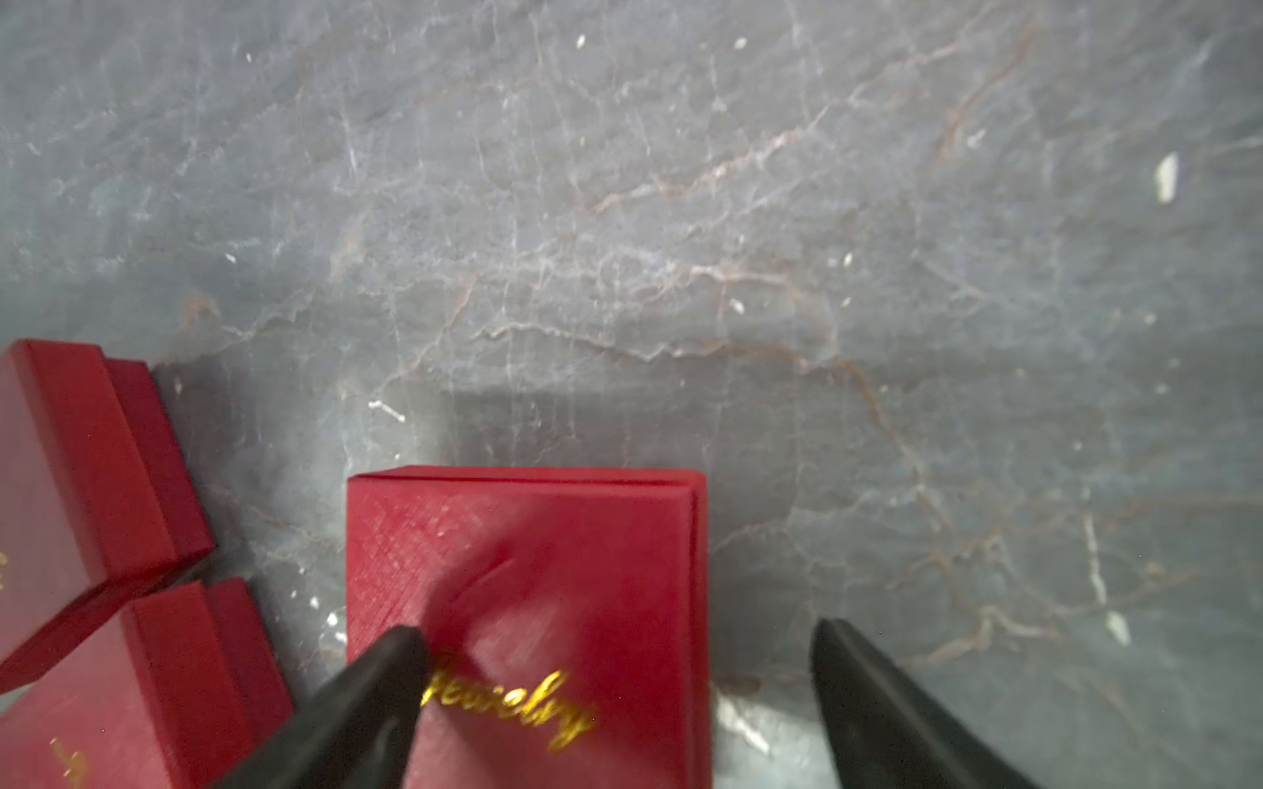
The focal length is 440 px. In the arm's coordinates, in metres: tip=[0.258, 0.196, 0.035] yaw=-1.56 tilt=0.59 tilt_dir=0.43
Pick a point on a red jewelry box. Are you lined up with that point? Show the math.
Red jewelry box: at (546, 547)
Where the gripper would land: (621, 644)
Gap right in the picture: about -0.013 m
Gap up in the picture: about 0.021 m
Picture right, in the arm's axes = (cos(yaw), sin(yaw)) = (cos(-1.56), sin(-1.56)) = (0.011, -1.000)
Picture up, in the arm's axes = (-sin(yaw), cos(yaw)) = (1.000, 0.011)
Move = gap right * picture right + gap up * picture up = -0.013 * (0.011, -1.000) + 0.021 * (1.000, 0.011) = (0.021, 0.013) m
Goal = tip + move = (0.258, 0.196) + (0.021, 0.013) = (0.279, 0.209) m
Distance to move = sqrt(0.021^2 + 0.013^2) = 0.025 m
Lined up (within 0.02 m)? 0.025 >= 0.02, so no
